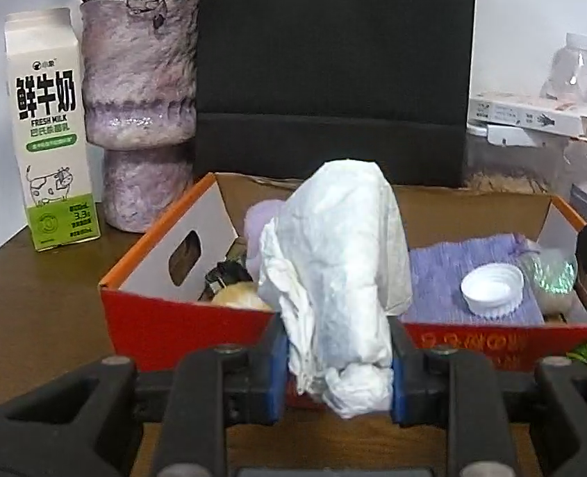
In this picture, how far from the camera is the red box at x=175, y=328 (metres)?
~0.280 m
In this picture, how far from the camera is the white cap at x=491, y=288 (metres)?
~0.311 m
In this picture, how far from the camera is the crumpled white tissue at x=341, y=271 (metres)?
~0.124 m
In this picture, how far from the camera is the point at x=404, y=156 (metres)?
~0.468 m
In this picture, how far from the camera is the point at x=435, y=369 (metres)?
~0.101 m
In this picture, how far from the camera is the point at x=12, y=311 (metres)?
~0.381 m
